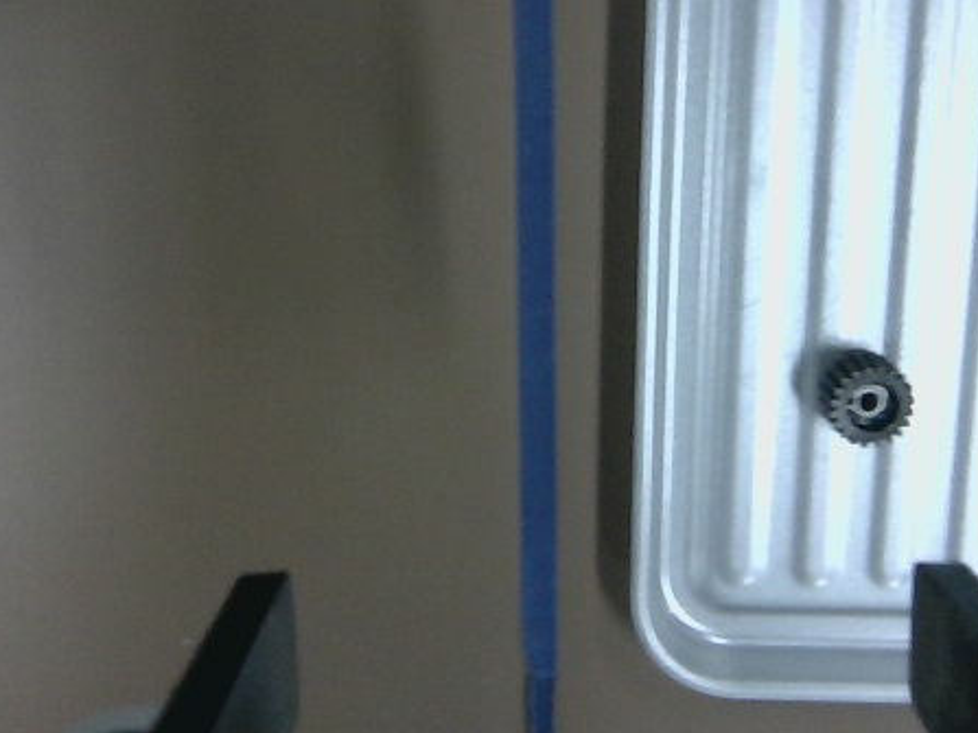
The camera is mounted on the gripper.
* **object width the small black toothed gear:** 2.1 cm
